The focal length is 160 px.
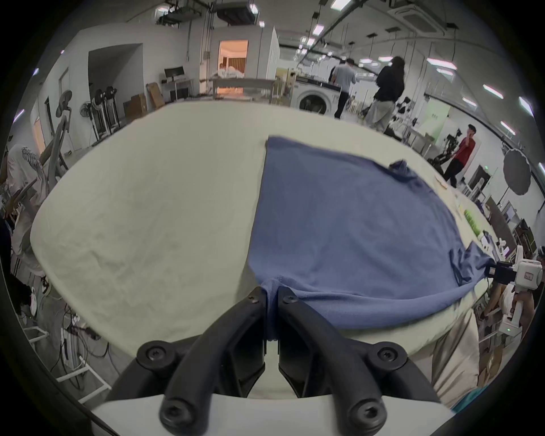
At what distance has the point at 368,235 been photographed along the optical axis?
0.712ft

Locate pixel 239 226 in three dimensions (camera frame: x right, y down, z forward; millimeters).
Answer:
(-48, 11, 227)

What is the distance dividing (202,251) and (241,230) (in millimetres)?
62

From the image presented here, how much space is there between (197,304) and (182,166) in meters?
0.280

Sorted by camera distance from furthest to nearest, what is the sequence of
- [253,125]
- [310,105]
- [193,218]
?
[310,105], [253,125], [193,218]

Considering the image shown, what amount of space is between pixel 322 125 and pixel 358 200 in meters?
0.538

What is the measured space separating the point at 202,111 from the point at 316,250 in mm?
811

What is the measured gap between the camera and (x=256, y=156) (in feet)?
1.181

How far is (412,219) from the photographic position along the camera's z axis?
26.1 cm

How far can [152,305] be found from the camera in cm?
13.6

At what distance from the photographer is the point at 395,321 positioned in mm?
144

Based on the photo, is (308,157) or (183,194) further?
(308,157)

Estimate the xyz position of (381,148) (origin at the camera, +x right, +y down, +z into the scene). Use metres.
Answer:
(0.520, -0.335, 0.615)

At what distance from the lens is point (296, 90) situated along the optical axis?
1513 millimetres

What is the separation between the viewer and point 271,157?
1.147 ft

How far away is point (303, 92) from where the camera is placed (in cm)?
152.8

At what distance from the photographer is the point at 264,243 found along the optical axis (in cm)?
19.8

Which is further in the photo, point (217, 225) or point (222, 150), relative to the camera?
point (222, 150)

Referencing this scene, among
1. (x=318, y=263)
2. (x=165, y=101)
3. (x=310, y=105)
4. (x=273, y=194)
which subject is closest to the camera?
(x=318, y=263)

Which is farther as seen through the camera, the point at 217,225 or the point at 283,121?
the point at 283,121

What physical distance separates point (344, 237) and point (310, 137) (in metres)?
0.423

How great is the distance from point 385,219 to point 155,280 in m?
0.370

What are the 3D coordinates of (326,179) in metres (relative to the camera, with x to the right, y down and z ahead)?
(0.115, -0.083, 0.326)
